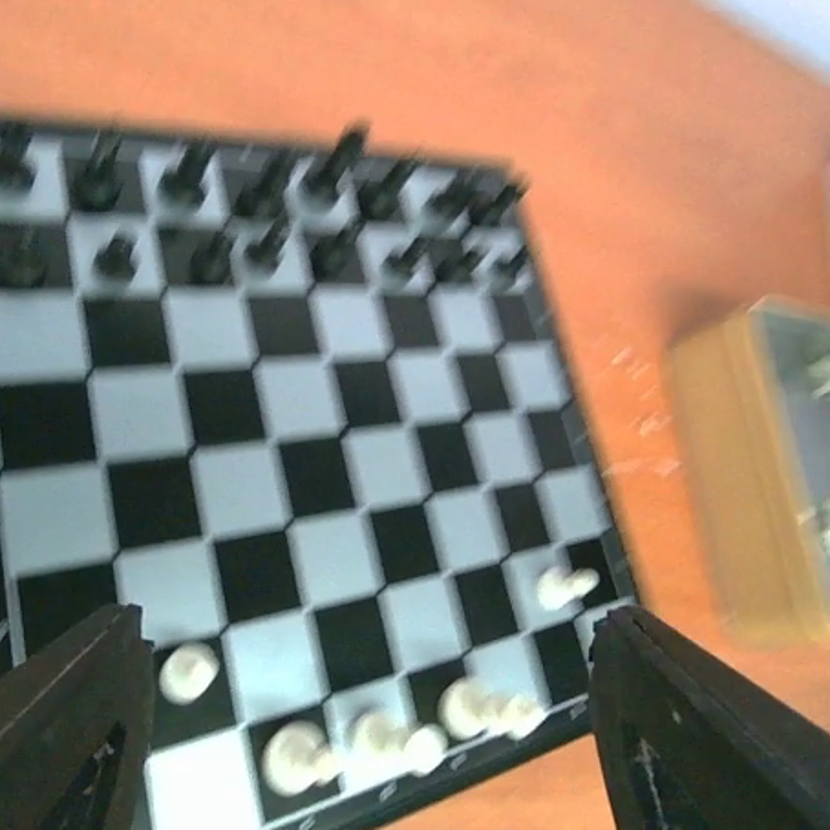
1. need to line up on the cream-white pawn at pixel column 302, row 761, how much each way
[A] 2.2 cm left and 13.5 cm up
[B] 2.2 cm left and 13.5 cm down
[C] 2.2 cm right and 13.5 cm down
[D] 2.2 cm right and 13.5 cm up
B
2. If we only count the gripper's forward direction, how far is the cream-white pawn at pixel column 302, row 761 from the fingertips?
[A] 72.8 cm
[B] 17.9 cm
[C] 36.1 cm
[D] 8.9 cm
D
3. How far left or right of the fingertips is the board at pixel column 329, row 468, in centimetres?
1.7 cm left
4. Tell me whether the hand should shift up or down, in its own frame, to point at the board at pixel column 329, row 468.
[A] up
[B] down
B
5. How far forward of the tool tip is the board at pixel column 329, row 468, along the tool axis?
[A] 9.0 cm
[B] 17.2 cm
B
